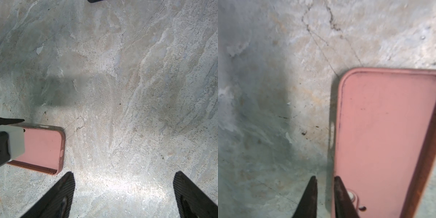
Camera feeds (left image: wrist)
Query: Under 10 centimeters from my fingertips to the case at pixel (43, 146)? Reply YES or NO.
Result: NO
